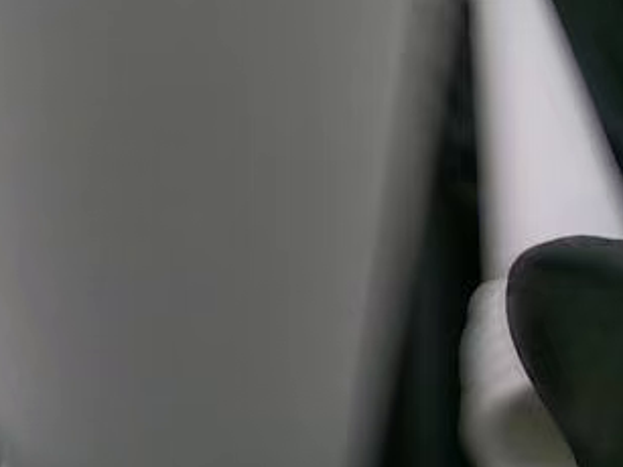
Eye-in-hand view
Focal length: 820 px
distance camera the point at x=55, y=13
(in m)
0.046
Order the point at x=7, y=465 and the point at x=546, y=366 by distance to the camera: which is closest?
point at x=7, y=465
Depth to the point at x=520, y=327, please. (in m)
0.099
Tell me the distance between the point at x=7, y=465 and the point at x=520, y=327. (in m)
0.059
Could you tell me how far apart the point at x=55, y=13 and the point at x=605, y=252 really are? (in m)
0.069
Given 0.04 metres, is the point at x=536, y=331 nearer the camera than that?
no
